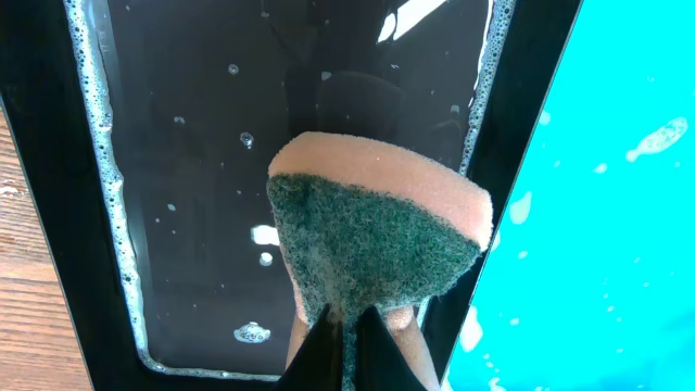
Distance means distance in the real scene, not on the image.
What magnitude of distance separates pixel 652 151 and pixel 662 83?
0.105 ft

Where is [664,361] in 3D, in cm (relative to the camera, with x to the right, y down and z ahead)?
(20.8, 10.9, 23.1)

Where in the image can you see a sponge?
(374,227)

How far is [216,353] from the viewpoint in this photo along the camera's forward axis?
226mm

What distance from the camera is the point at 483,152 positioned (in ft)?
0.52

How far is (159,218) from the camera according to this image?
0.18 m

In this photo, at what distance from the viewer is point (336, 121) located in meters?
0.16

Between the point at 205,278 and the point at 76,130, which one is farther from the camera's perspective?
the point at 205,278

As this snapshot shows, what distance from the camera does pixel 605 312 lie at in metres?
0.21

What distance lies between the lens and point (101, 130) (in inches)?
6.16

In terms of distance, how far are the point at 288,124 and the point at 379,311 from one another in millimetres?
96

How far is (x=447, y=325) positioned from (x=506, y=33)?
0.14 metres

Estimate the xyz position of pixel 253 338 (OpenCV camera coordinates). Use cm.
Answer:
(-6.0, 8.9, 22.0)

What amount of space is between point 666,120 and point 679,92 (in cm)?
1.2

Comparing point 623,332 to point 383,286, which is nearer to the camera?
point 383,286

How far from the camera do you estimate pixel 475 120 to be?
0.16m

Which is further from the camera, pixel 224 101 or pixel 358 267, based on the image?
pixel 224 101

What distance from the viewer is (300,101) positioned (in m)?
0.15
